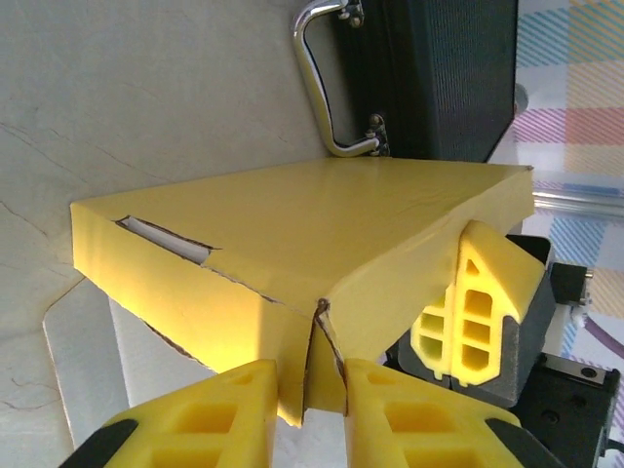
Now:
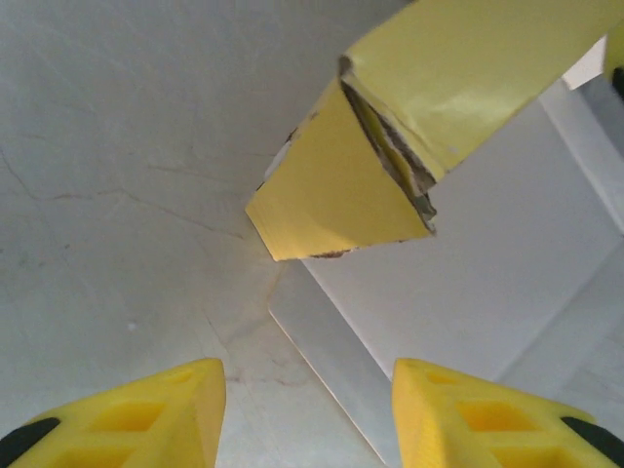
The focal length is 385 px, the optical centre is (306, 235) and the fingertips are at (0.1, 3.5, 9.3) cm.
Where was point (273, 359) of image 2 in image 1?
[13, 378]
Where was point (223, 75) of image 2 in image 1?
[119, 54]
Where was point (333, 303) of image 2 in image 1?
[116, 336]
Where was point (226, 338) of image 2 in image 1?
out of view
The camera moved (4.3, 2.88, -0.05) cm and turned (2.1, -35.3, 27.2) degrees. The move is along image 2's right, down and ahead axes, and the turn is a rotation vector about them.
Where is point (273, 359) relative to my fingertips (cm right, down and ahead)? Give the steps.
Same point in image 1: (13, 378)
Lens distortion: small
Without the rotation = (13, 378) rotated by (-2.1, 35.3, -27.2) degrees = (364, 419)
Parallax in x = 364 - 273 = 91 px
Pixels from centre = 364 - 306 = 58 px
Depth = (focal length * move right - pixels from centre * move ahead) / parallax = (385 * 4.3 - 58 * (-0.05)) / 91 = (1655.5 - (-2.9)) / 91 = 1658.4 / 91 = 18.2 cm
Right of the camera = (x - centre x) * depth / focal length = (273 - 306) * 18.2 / 385 = -1.6 cm
Down from the camera = (y - centre y) * depth / focal length = (359 - 235) * 18.2 / 385 = 5.9 cm
Offset = (right, down, depth) - fingertips = (-1.6, 5.9, 18.2) - (0.1, 3.5, 9.3) = (-1.7, 2.4, 8.9) cm
If I closed now, would that point be between the fingertips? no
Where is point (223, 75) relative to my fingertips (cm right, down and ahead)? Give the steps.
Same point in image 1: (119, 54)
Lens distortion: small
Without the rotation = (119, 54) rotated by (-2.1, 35.3, -27.2) degrees = (313, 132)
Parallax in x = 313 - 223 = 90 px
Pixels from centre = 313 - 306 = 7 px
Depth = (focal length * move right - pixels from centre * move ahead) / parallax = (385 * 4.3 - 7 * (-0.05)) / 90 = (1655.5 - (-0.35)) / 90 = 1655.85 / 90 = 18.4 cm
Right of the camera = (x - centre x) * depth / focal length = (223 - 306) * 18.4 / 385 = -4.0 cm
Down from the camera = (y - centre y) * depth / focal length = (75 - 235) * 18.4 / 385 = -7.6 cm
Offset = (right, down, depth) - fingertips = (-4.0, -7.6, 18.4) - (0.1, 3.5, 9.3) = (-4.1, -11.1, 9.1) cm
If I closed now, would that point be between the fingertips? no
